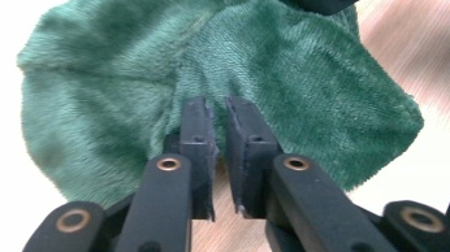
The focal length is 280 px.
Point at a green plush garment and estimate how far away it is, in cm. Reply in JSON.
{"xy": [190, 29], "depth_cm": 12.7}
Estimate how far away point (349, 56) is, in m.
0.100
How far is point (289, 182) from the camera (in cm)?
6.2
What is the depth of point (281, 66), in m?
0.103
